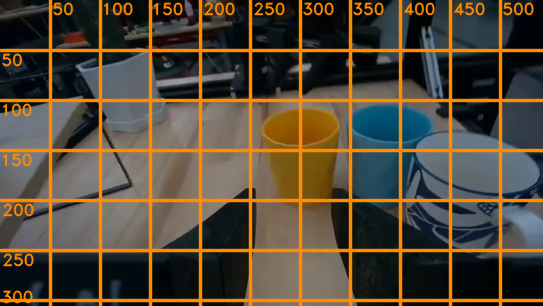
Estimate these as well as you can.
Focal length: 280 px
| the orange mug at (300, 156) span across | 7.4 cm. |
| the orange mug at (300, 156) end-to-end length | 12.1 cm. |
